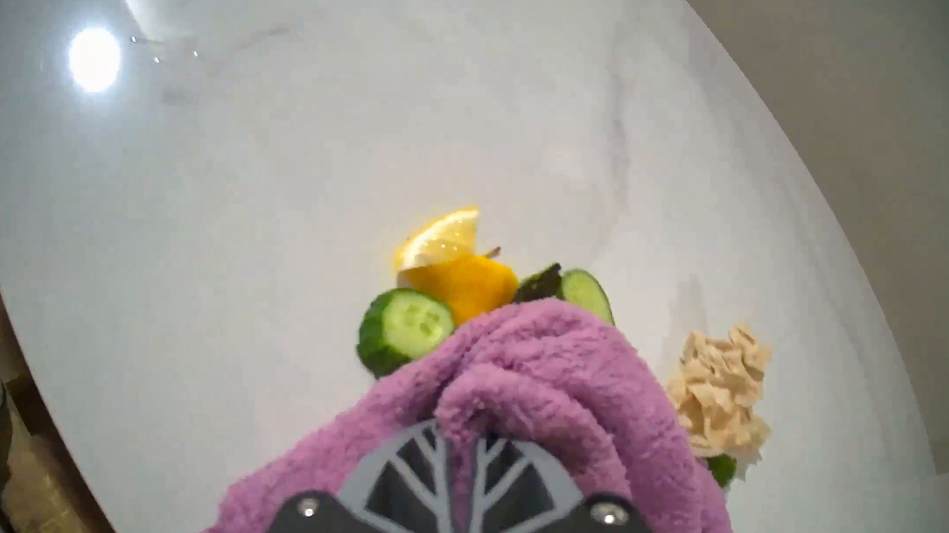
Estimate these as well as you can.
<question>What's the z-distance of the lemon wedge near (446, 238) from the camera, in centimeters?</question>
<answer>Around 12.2 centimeters</answer>
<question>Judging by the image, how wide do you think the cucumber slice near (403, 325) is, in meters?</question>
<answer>Around 0.028 meters</answer>
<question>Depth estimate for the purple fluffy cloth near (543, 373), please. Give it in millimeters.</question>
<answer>Around 104 millimeters</answer>
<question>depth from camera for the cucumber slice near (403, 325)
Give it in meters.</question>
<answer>Around 0.114 meters</answer>
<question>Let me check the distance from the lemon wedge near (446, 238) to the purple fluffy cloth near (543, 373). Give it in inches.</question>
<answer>Around 1.9 inches</answer>
